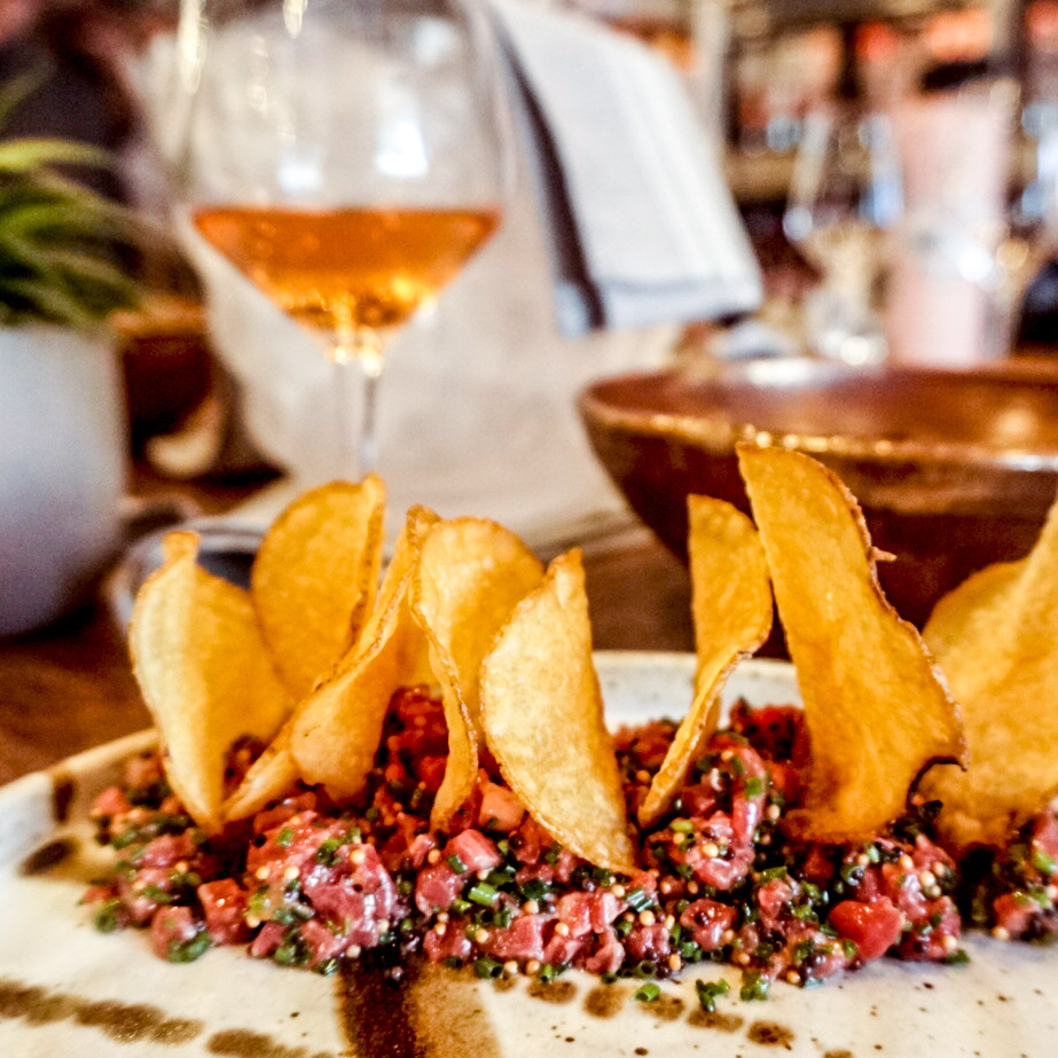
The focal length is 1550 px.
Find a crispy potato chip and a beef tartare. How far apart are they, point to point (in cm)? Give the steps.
Crispy potato chip: at (845, 651), depth ≈ 29.8 cm
Beef tartare: at (547, 887), depth ≈ 29.9 cm
Gap across the image ≈ 7.3 cm
Depth gap = 29.9 - 29.8 = 0.1 cm
Total distance = √(gap across the image² + depth gap²) = √(7.3² + 0.1²) = 7.3 cm
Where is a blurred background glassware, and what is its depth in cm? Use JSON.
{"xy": [845, 225], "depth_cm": 78.7}
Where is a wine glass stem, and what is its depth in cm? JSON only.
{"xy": [368, 378], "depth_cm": 45.6}
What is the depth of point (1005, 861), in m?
0.302
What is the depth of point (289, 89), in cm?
42.1
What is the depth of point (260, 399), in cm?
62.5
